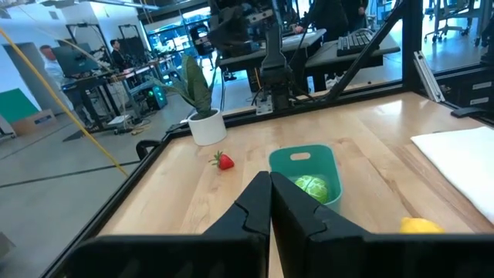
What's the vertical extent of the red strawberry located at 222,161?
It's 2.8 centimeters tall.
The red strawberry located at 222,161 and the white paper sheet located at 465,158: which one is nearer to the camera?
The white paper sheet.
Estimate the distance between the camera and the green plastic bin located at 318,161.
It's 42.1 centimeters away.
